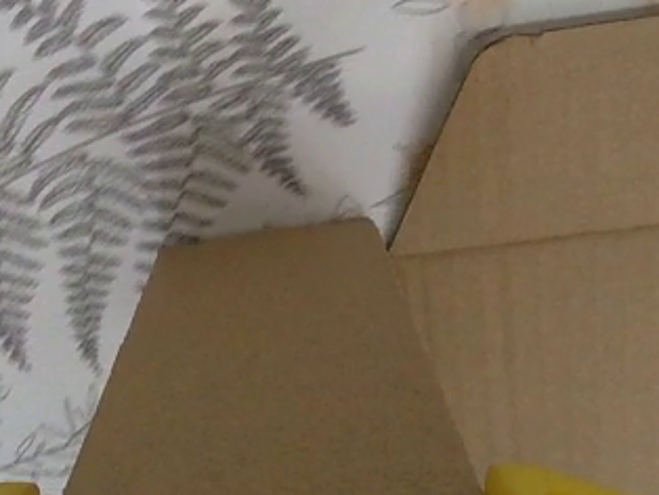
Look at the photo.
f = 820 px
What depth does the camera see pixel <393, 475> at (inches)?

3.7 inches.

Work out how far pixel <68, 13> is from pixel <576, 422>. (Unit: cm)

15.1 centimeters.

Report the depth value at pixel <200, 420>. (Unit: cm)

10.9 centimeters.

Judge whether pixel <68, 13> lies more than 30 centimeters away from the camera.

No.

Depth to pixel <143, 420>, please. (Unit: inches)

4.3 inches.

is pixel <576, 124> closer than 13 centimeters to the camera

No.

